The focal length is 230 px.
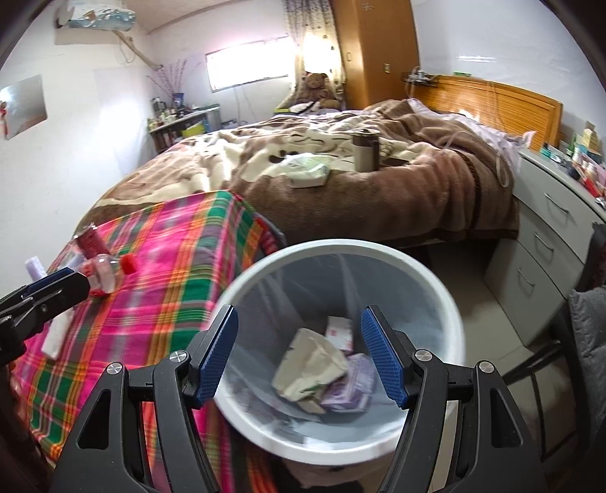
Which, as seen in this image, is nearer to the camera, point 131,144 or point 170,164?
point 170,164

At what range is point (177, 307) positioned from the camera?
234mm

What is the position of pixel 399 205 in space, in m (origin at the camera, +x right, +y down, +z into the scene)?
(0.255, -0.116, 0.538)

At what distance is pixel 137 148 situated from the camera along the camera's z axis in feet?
5.543

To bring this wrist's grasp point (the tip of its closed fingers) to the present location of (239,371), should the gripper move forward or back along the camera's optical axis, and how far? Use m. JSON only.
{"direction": "forward", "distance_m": 0.080}

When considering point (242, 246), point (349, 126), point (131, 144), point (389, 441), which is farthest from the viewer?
point (131, 144)

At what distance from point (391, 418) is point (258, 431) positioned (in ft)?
0.405

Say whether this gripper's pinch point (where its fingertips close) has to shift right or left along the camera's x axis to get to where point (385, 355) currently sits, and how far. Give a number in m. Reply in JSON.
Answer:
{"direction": "right", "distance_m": 0.034}

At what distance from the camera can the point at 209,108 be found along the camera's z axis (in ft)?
6.999

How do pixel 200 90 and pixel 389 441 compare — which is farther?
pixel 200 90

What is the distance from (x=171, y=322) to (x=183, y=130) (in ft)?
8.337

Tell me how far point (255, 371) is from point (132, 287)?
0.205m

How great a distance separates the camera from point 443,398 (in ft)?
0.165

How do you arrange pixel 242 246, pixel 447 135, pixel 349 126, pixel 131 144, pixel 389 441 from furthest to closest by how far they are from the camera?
pixel 131 144 → pixel 349 126 → pixel 447 135 → pixel 242 246 → pixel 389 441

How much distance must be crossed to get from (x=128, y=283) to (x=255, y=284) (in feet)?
0.657

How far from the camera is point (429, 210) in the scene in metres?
0.546

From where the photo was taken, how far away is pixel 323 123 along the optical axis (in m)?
1.212

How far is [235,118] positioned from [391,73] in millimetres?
1724

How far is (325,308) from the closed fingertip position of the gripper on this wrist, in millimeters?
204

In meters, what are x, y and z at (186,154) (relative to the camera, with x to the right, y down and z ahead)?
(-0.591, -0.520, 1.067)

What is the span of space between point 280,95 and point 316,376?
8.770 ft

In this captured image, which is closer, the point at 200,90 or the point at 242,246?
the point at 242,246

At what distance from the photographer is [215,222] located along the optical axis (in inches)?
14.55

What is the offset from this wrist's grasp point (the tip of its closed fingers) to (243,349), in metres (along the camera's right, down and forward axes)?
(-0.059, 0.069, 0.104)

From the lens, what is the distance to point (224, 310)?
0.109 metres

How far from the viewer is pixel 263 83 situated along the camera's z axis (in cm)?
206.5

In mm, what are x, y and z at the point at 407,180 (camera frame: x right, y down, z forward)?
(288, -186, 540)
